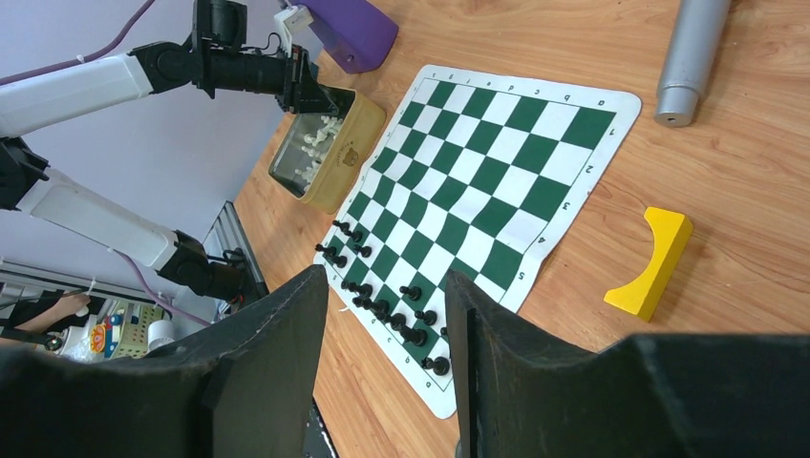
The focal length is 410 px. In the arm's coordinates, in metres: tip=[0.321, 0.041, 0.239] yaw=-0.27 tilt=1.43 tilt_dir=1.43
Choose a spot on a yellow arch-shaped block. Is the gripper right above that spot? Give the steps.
Yellow arch-shaped block: at (636, 296)
Where the gripper would land: (597, 364)
Error right in the picture ≈ 0.042 m
Error up in the picture ≈ 0.035 m
Picture right, in the arm's axes = (cos(yaw), sin(yaw)) = (cos(-0.27), sin(-0.27)) = (0.964, -0.267)
Picture up, in the arm's axes = (-sin(yaw), cos(yaw)) = (0.267, 0.964)
Move = error right × picture right + error up × picture up = 0.042 × (0.964, -0.267) + 0.035 × (0.267, 0.964) = (0.050, 0.023) m
New position = tip + move = (0.321, 0.041) + (0.050, 0.023) = (0.371, 0.064) m
Distance to move = √(0.050² + 0.023²) = 0.055 m
Lined up (within 0.02 m)? 0.055 ≥ 0.02, so no
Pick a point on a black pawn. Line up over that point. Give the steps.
Black pawn: at (429, 317)
Where the gripper would land: (597, 364)
Error right in the picture ≈ -0.152 m
Error up in the picture ≈ 0.064 m
Picture right, in the arm's axes = (cos(yaw), sin(yaw)) = (cos(-0.27), sin(-0.27)) = (0.964, -0.267)
Picture up, in the arm's axes = (-sin(yaw), cos(yaw)) = (0.267, 0.964)
Move = error right × picture right + error up × picture up = -0.152 × (0.964, -0.267) + 0.064 × (0.267, 0.964) = (-0.129, 0.102) m
New position = tip + move = (0.321, 0.041) + (-0.129, 0.102) = (0.192, 0.143) m
Distance to move = √((-0.129)² + 0.102²) = 0.164 m
Lined up before the move (within 0.02 m)? 0.164 ≥ 0.02, so no
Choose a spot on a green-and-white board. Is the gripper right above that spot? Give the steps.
Green-and-white board: at (484, 167)
Where the gripper would land: (597, 364)
Error right in the picture ≈ -0.072 m
Error up in the picture ≈ 0.212 m
Picture right, in the arm's axes = (cos(yaw), sin(yaw)) = (cos(-0.27), sin(-0.27)) = (0.964, -0.267)
Picture up, in the arm's axes = (-sin(yaw), cos(yaw)) = (0.267, 0.964)
Move = error right × picture right + error up × picture up = -0.072 × (0.964, -0.267) + 0.212 × (0.267, 0.964) = (-0.013, 0.224) m
New position = tip + move = (0.321, 0.041) + (-0.013, 0.224) = (0.308, 0.265) m
Distance to move = √((-0.013)² + 0.224²) = 0.224 m
Lined up (within 0.02 m)? 0.224 ≥ 0.02, so no
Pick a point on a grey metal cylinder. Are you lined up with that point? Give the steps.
Grey metal cylinder: at (695, 33)
Where the gripper would land: (597, 364)
Error right in the picture ≈ 0.131 m
Error up in the picture ≈ 0.217 m
Picture right, in the arm's axes = (cos(yaw), sin(yaw)) = (cos(-0.27), sin(-0.27)) = (0.964, -0.267)
Picture up, in the arm's axes = (-sin(yaw), cos(yaw)) = (0.267, 0.964)
Move = error right × picture right + error up × picture up = 0.131 × (0.964, -0.267) + 0.217 × (0.267, 0.964) = (0.184, 0.174) m
New position = tip + move = (0.321, 0.041) + (0.184, 0.174) = (0.505, 0.215) m
Distance to move = √(0.184² + 0.174²) = 0.253 m
Lined up (within 0.02 m)? 0.253 ≥ 0.02, so no
